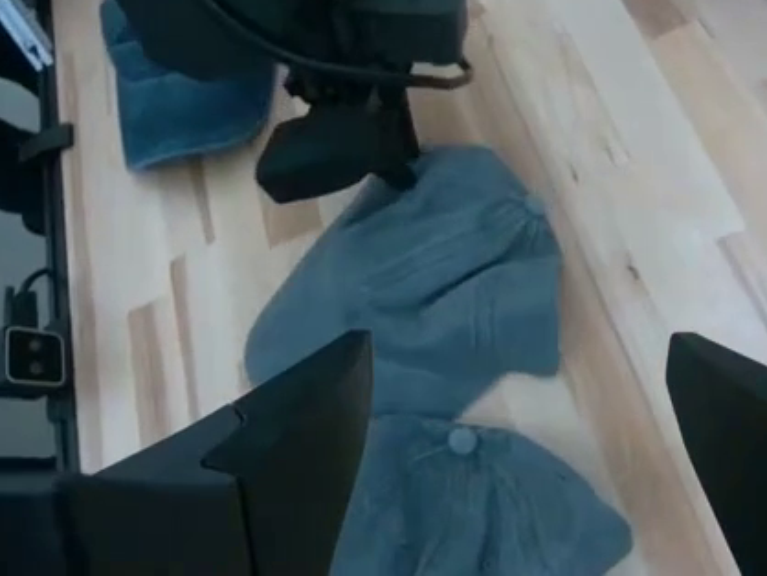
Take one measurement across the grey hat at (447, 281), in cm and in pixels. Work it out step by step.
Actual size ≈ 17.9 cm
Edge pixels: (288, 279), (558, 284)
Size in pixels = sqrt((558 - 288)^2 + (284 - 279)^2) = 270 px
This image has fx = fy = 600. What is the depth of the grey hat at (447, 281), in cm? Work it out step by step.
Distance = focal length * actual size / size in pixels = 600 * 17.9 / 270 = 39.8 cm
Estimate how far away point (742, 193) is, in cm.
37.6
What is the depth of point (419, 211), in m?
0.386
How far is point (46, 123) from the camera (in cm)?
56.0
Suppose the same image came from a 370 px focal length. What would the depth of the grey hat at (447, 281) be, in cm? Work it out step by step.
Distance = focal length * actual size / size in pixels = 370 * 17.9 / 270 = 24.5 cm
